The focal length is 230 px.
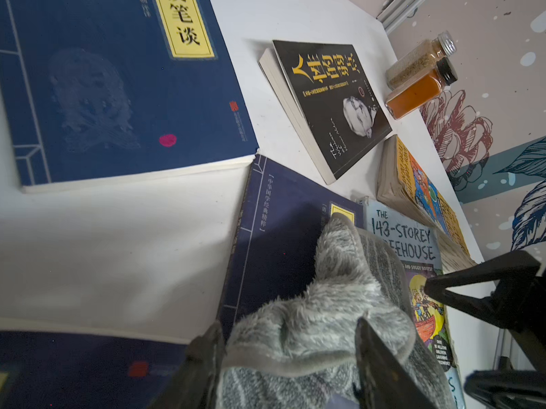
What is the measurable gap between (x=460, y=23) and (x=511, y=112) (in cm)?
22.6

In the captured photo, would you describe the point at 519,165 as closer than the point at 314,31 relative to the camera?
No

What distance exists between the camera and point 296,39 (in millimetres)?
306

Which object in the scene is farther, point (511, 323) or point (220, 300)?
point (511, 323)

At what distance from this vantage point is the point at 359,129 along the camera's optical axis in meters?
0.30

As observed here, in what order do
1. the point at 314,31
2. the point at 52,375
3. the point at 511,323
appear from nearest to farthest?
1. the point at 52,375
2. the point at 511,323
3. the point at 314,31

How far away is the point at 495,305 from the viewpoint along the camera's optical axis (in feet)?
0.58

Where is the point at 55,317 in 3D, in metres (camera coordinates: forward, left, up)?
(0.111, 0.097, -0.048)

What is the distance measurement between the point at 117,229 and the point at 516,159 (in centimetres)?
72.8

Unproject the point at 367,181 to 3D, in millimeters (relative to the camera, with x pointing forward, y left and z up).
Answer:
(304, -128, 30)

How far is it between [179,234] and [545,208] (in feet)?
2.36

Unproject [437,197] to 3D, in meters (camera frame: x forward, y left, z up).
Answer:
(0.374, -0.281, 0.011)

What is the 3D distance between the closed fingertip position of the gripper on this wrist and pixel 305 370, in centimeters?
2.6

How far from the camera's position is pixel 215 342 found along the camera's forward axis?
86 mm

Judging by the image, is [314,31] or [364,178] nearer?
[364,178]

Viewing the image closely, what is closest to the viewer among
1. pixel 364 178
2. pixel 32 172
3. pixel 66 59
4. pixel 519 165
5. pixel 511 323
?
pixel 32 172

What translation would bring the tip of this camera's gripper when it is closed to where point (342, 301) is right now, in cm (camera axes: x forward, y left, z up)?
(2.3, -3.0, 0.1)

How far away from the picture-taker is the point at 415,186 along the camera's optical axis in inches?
12.86

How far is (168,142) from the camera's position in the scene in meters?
0.15

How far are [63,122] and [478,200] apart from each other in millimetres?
753

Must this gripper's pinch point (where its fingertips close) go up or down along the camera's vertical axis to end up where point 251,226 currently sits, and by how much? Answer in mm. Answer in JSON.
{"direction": "up", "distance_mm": 34}

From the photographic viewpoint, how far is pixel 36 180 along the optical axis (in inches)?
4.60

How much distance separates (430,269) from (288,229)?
0.21 meters

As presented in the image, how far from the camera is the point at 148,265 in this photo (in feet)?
0.45

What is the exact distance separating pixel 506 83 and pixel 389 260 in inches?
22.24

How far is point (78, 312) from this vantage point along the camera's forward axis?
0.12m

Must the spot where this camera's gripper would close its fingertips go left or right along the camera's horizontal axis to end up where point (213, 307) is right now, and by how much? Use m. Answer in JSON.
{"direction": "left", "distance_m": 0.044}
